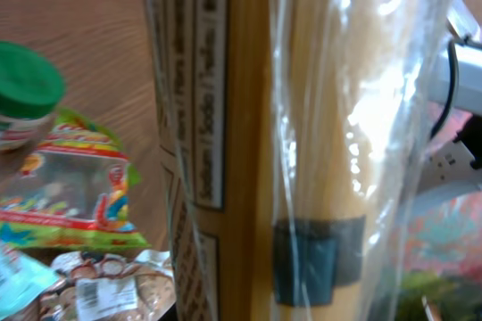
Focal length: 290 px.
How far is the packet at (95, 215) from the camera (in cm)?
26.9
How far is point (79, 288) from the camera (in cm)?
25.9
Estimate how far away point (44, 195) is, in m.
0.26
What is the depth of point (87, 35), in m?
0.45
